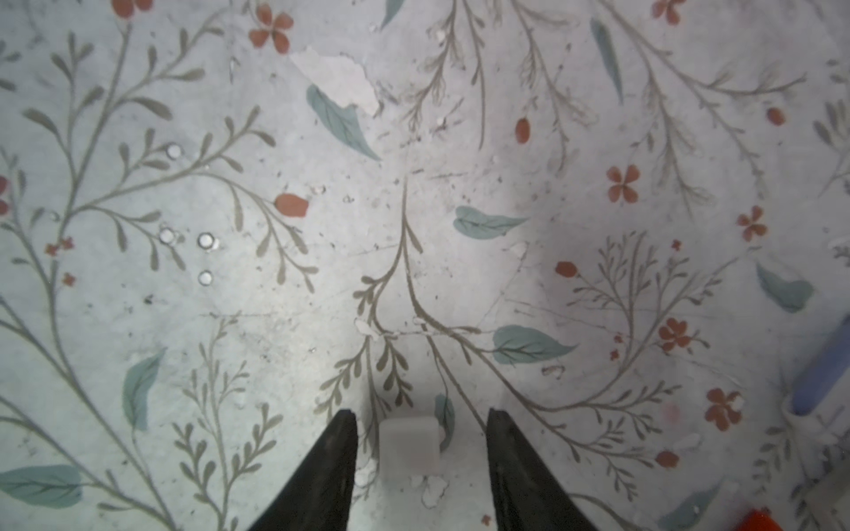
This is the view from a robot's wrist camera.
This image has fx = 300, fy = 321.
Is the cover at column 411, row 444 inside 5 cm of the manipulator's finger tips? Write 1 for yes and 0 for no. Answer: 1
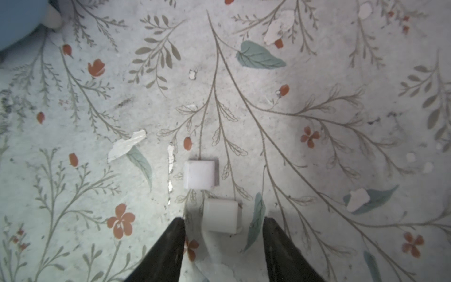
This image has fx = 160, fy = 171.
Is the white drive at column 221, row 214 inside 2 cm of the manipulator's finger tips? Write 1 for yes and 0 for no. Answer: 1
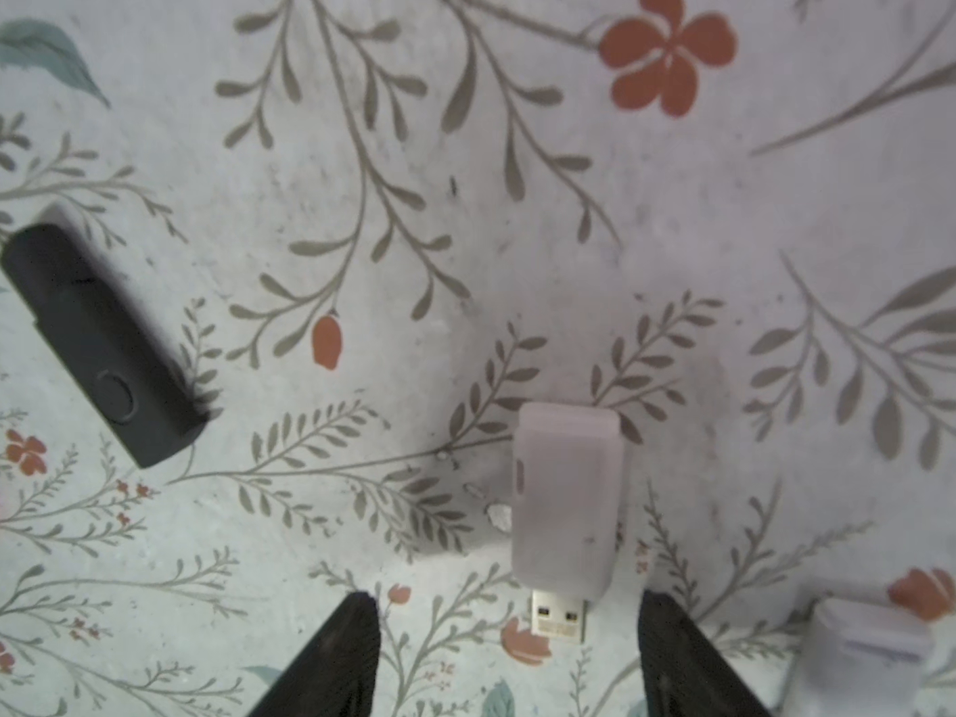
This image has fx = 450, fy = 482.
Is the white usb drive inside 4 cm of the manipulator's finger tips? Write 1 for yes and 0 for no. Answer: 1
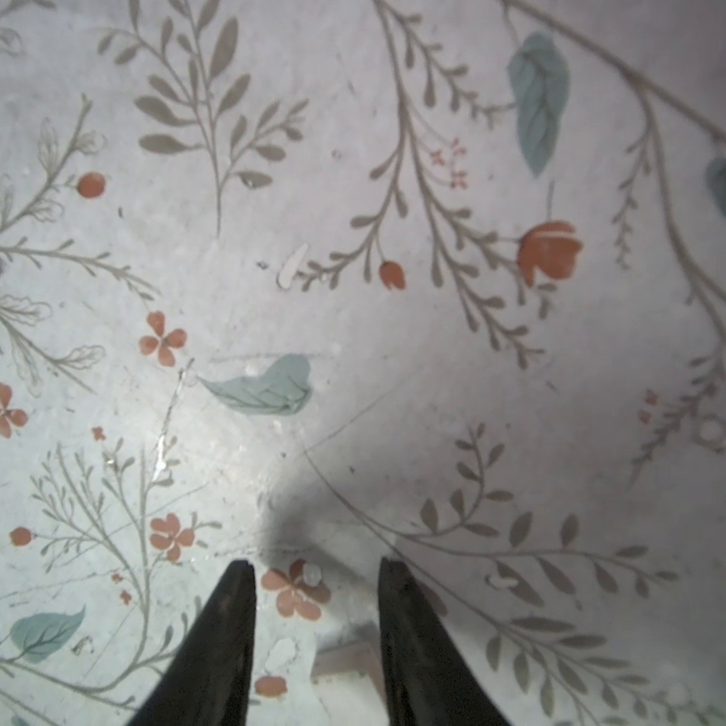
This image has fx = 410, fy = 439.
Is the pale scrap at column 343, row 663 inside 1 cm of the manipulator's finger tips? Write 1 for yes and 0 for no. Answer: 0
